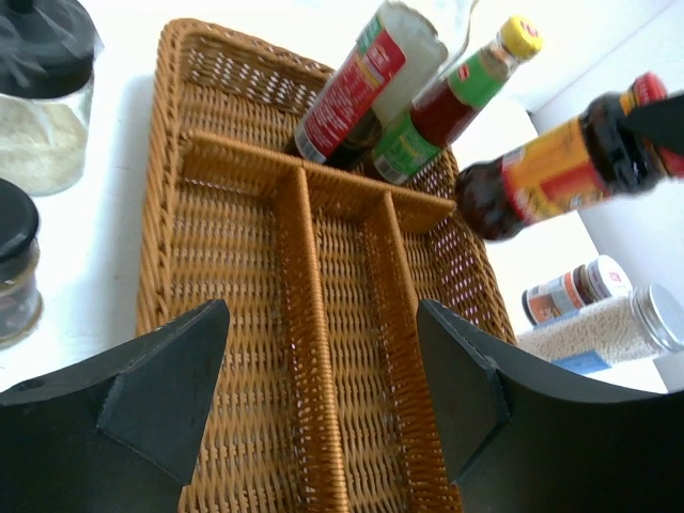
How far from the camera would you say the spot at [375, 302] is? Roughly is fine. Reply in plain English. 35 cm from the camera.
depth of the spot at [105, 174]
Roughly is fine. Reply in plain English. I'd estimate 30 cm.
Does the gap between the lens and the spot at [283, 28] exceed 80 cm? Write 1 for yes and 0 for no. 0
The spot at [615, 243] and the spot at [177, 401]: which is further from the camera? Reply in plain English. Looks like the spot at [615, 243].
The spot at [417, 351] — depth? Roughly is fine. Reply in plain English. 31 cm, roughly.
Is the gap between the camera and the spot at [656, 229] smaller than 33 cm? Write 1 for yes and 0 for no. 0
